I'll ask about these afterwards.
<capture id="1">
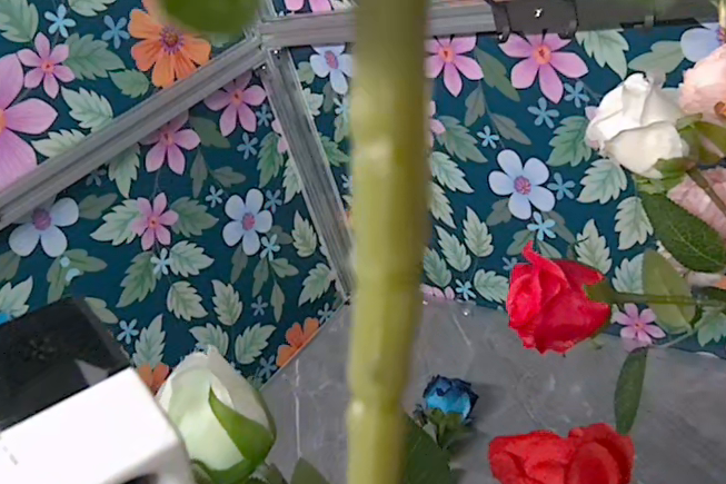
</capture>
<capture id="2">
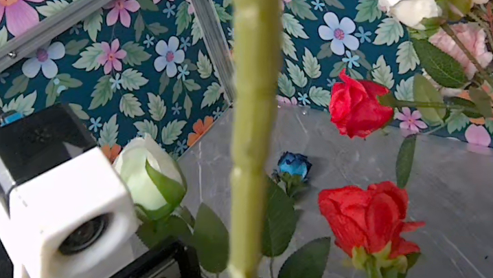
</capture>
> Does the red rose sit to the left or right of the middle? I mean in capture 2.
right
